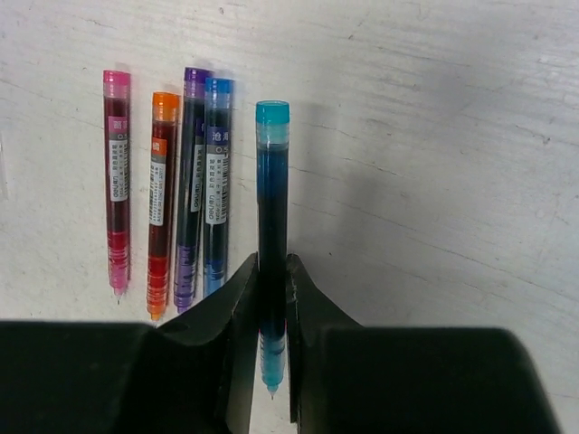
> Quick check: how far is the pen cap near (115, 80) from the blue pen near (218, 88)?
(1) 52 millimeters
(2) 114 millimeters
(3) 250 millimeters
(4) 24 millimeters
1
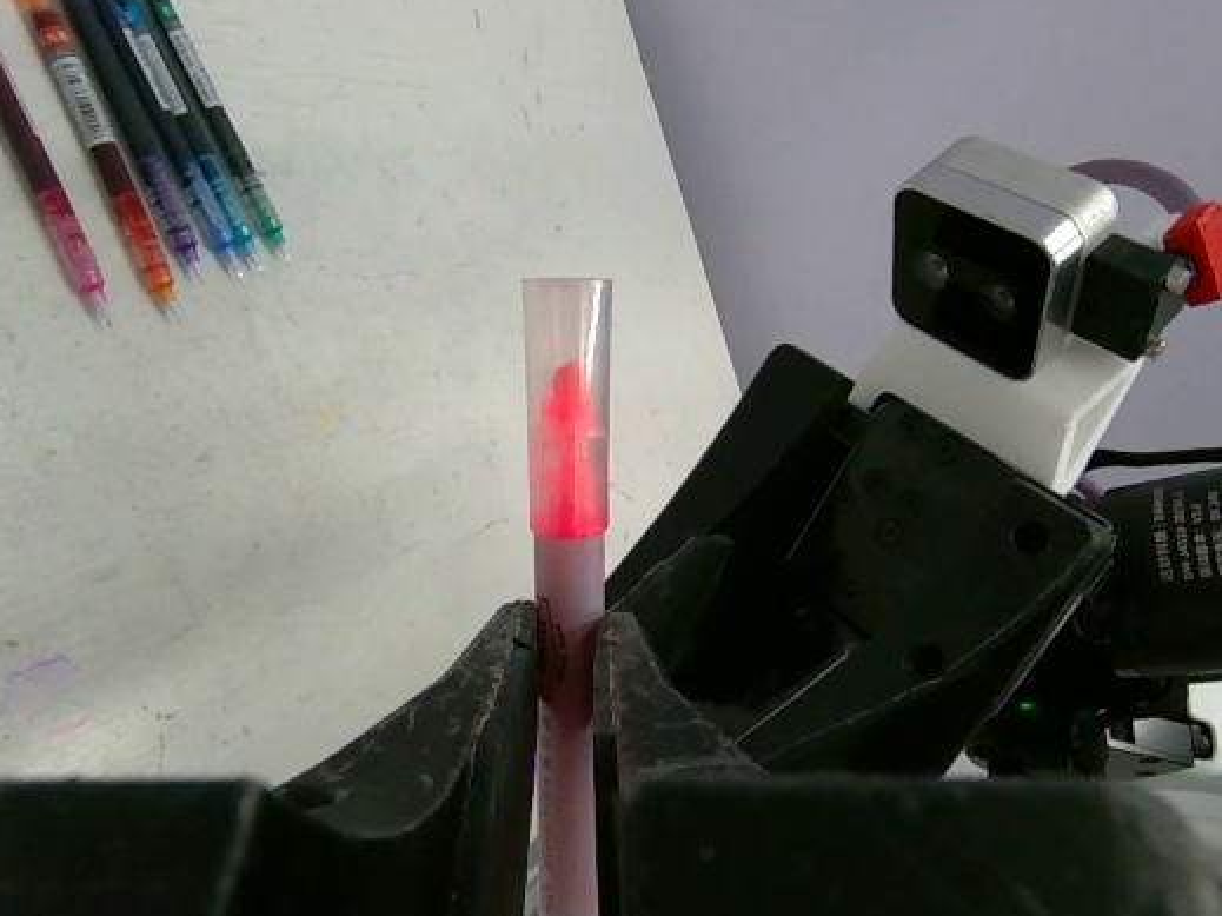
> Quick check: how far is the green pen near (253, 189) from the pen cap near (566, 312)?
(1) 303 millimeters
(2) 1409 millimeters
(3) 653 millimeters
1
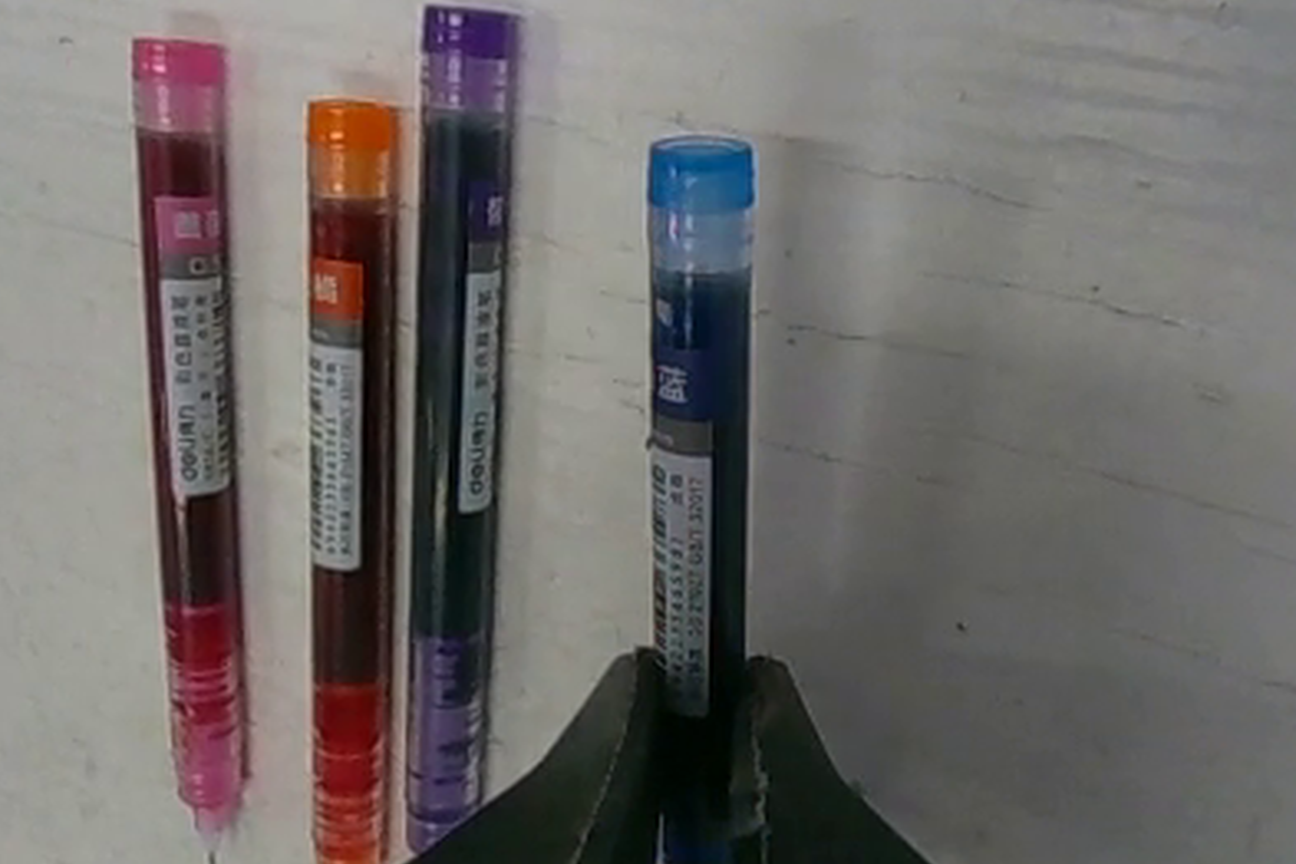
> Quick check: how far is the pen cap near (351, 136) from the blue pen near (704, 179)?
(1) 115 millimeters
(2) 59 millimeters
2
